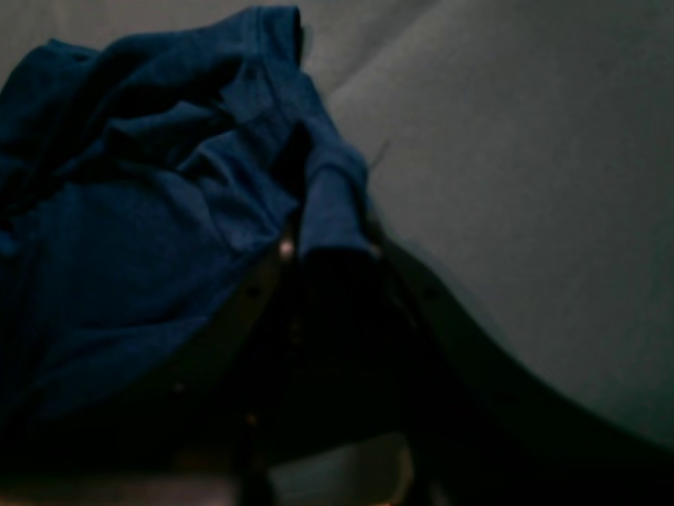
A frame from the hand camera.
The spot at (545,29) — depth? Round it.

13 cm

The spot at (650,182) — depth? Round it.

11 cm

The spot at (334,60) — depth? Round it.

17 cm

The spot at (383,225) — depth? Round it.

16 cm

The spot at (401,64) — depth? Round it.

16 cm

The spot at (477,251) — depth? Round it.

14 cm

